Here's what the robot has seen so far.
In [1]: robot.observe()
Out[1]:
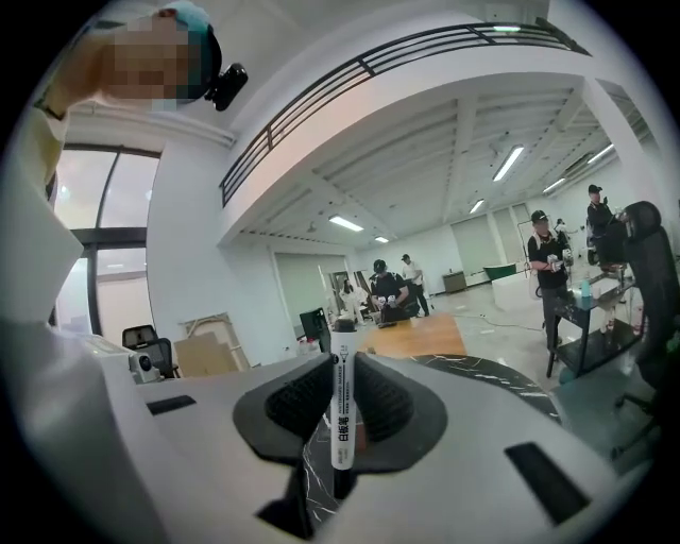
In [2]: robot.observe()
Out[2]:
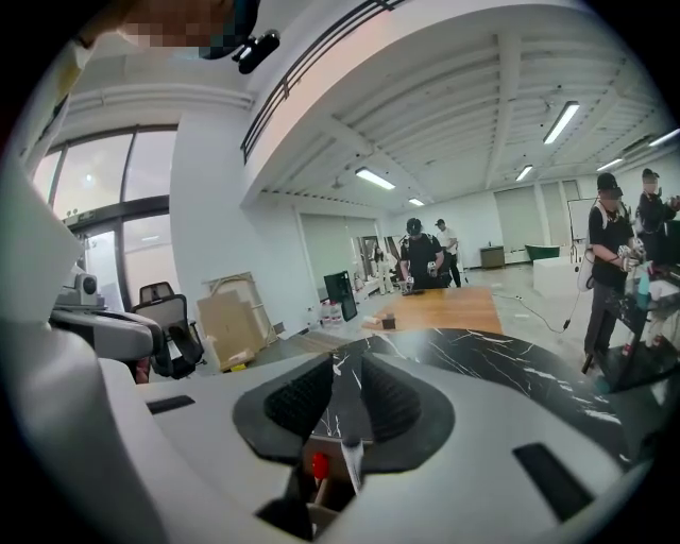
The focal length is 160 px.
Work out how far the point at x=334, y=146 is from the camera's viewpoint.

About 1.98 metres.

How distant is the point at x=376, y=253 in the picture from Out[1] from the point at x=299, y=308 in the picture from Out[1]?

About 3.70 metres.

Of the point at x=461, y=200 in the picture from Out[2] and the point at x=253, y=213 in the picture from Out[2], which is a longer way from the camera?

The point at x=461, y=200 in the picture from Out[2].

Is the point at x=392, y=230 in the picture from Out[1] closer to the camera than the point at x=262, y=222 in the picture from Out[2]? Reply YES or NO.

NO.

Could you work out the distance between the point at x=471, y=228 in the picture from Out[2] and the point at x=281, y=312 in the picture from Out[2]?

About 6.12 metres.

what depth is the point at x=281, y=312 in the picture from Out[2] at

About 2.98 metres.

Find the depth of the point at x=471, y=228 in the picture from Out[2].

About 4.44 metres.

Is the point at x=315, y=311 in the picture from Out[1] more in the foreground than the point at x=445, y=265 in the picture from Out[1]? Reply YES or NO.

YES.

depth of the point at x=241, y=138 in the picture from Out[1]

About 2.55 metres.

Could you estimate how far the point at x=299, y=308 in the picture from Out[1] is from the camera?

About 3.90 metres.

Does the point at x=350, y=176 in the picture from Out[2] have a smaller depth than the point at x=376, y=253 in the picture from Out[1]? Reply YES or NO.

YES.

